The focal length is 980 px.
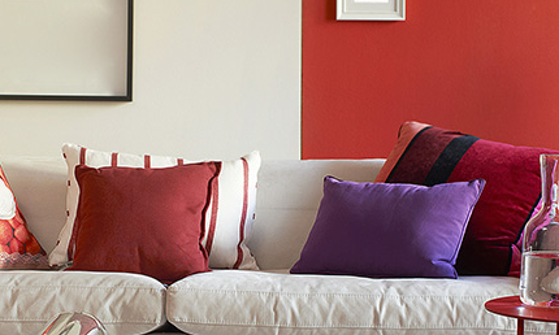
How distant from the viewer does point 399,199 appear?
2734 millimetres

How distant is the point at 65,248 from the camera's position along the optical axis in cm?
289

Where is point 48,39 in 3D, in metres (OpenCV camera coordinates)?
(-0.88, -0.49, 3.73)

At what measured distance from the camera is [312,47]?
3782mm

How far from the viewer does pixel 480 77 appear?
12.4ft

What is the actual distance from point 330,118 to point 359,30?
355 mm

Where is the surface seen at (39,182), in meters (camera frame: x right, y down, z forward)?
(-0.77, 0.05, 3.12)

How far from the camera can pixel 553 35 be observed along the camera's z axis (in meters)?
3.79

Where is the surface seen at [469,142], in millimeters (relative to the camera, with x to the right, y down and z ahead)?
(572, -75, 2964)

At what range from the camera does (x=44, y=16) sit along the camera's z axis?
3.72 m

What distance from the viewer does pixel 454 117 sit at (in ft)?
12.5

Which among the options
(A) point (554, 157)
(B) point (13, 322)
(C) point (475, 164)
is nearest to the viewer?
(A) point (554, 157)

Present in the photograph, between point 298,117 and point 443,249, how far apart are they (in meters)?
1.27

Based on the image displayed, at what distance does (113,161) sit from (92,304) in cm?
74

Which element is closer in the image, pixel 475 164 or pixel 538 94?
pixel 475 164

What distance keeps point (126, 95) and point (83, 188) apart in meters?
0.95

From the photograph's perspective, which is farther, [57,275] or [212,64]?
[212,64]

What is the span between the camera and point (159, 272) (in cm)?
268

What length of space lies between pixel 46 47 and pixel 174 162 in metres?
0.92

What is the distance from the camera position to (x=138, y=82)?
376 cm

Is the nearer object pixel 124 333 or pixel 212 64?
pixel 124 333

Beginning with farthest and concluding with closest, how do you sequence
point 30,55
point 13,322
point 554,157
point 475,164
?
point 30,55
point 475,164
point 13,322
point 554,157

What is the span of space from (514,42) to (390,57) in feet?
1.55
